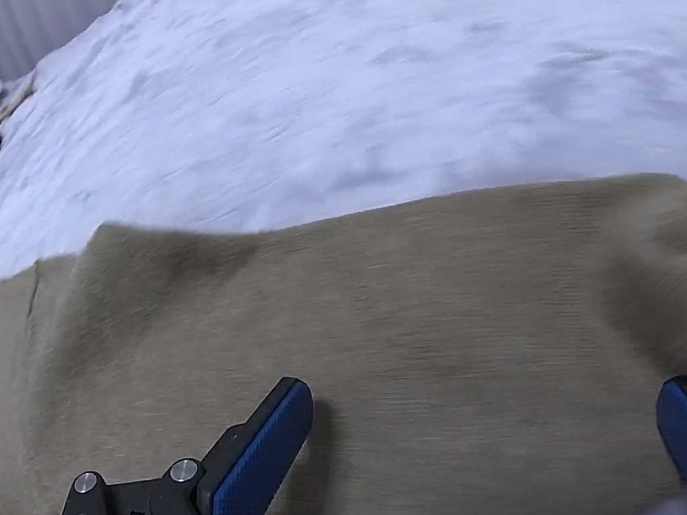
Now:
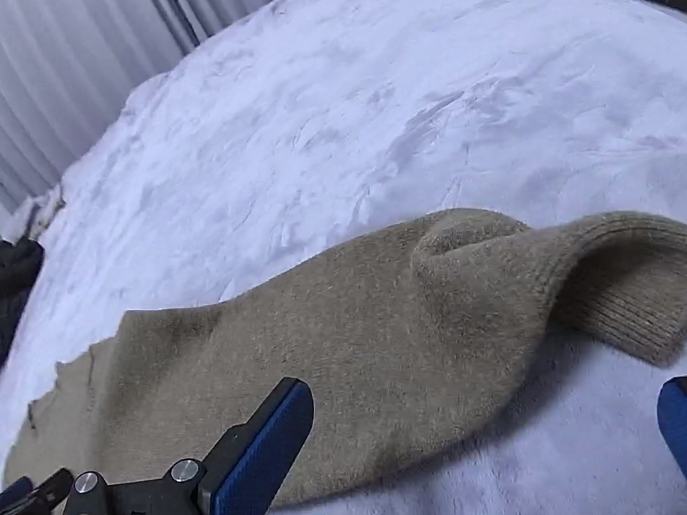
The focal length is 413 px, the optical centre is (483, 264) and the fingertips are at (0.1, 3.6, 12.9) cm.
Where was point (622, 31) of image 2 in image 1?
out of view
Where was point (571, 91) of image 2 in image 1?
out of view
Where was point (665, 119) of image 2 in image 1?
out of view
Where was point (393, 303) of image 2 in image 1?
[580, 291]
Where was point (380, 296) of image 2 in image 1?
[560, 277]
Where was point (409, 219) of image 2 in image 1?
[586, 179]
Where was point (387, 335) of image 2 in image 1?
[574, 334]
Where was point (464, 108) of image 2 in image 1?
[617, 71]
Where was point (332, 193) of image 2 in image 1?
[436, 120]
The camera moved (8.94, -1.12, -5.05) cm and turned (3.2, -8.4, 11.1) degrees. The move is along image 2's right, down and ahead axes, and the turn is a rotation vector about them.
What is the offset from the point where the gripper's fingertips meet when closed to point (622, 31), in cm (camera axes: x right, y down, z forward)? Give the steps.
In image 1: out of view, so can't triangulate
Estimated depth ≈ 23.7 cm
Right of the camera ≈ 9.5 cm
Down from the camera ≈ -15.9 cm
From the fingertips = (right, down, depth) - fingertips = (9.5, -15.9, 23.7) - (0.1, 3.6, 12.9) = (9.4, -19.5, 10.8) cm
Would closing now pinch that exact spot? no
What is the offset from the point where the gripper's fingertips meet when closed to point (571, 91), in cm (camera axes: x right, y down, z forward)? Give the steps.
In image 1: out of view, so can't triangulate
Estimated depth ≈ 21.5 cm
Right of the camera ≈ 5.0 cm
Down from the camera ≈ -9.8 cm
From the fingertips = (right, down, depth) - fingertips = (5.0, -9.8, 21.5) - (0.1, 3.6, 12.9) = (4.9, -13.4, 8.6) cm
Would closing now pinch that exact spot? no
